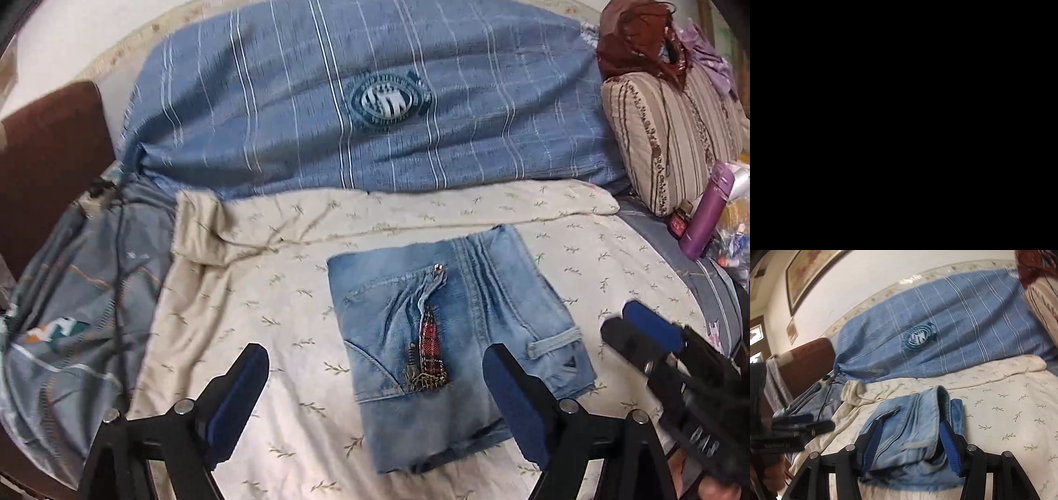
From the sheet located at (1013,417) to the jeans located at (913,432) it is twenty centimetres.
Between the spot at pixel (845,413) and the jeans located at (913,432), the one closer to the camera is the jeans located at (913,432).
The spot at pixel (949,362) appears at a camera distance of forty-six centimetres.
The sheet located at (1013,417) appears at a camera distance of seventeen centimetres.
The additional distance from the camera to the spot at pixel (861,337), beyond the spot at pixel (952,473), is fifty-two centimetres.
The spot at pixel (911,291) appears at a camera distance of fifty-five centimetres.
Comparing the spot at pixel (870,287) with the spot at pixel (919,490), the nearer to the camera is the spot at pixel (919,490).
